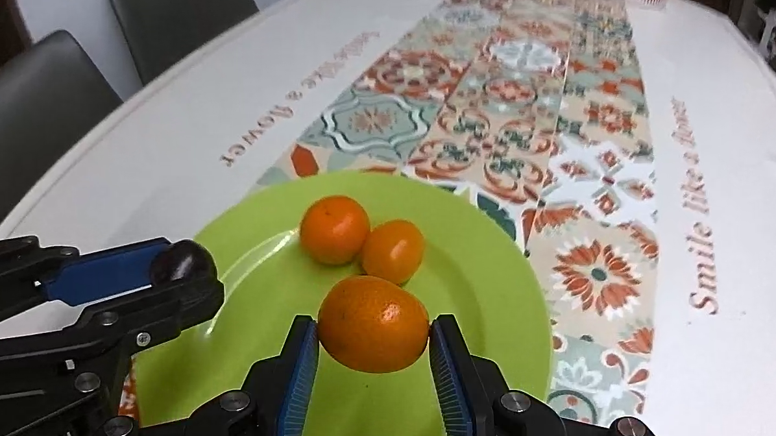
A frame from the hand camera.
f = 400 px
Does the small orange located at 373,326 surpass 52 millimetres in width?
No.
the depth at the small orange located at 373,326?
It's 11.3 centimetres away.
